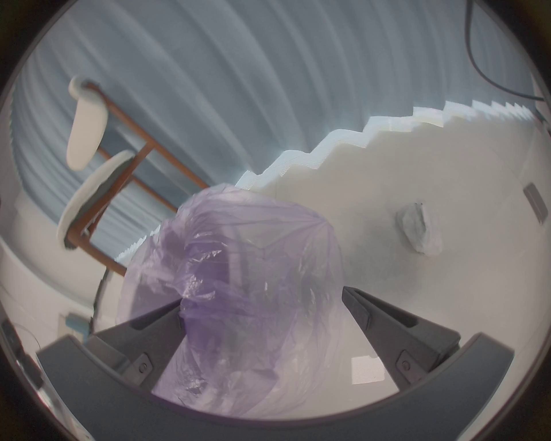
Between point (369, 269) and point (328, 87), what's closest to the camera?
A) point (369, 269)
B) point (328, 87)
A
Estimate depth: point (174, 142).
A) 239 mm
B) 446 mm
B
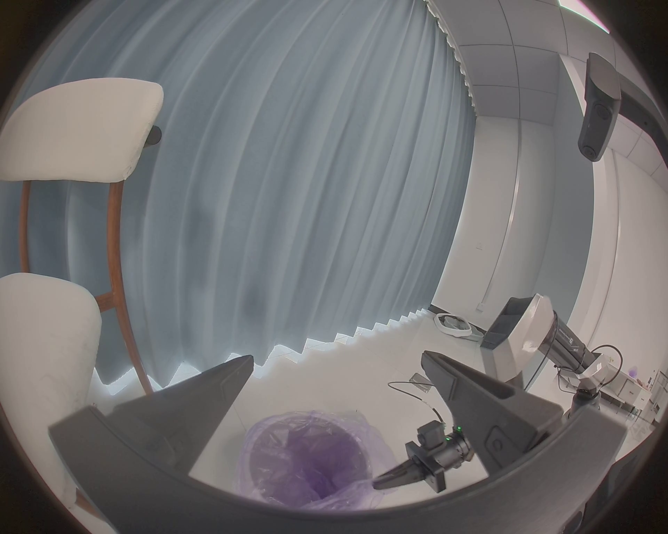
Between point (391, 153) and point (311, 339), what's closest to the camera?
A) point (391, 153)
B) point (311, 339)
A
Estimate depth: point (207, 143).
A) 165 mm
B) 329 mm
B
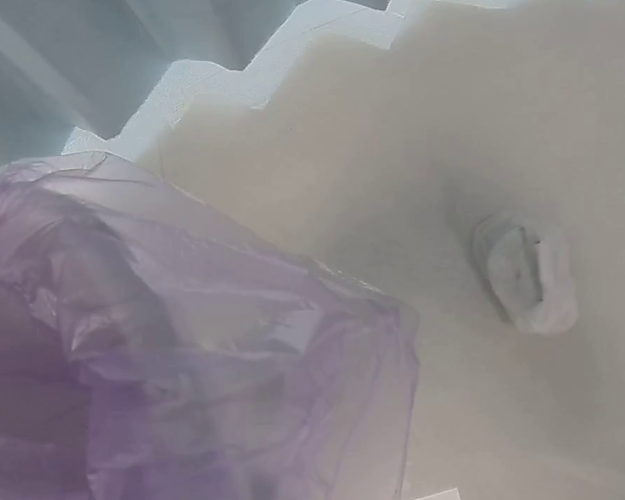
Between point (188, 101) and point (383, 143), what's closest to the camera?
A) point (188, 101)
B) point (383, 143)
B
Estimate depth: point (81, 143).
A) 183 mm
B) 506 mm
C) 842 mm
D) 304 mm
B
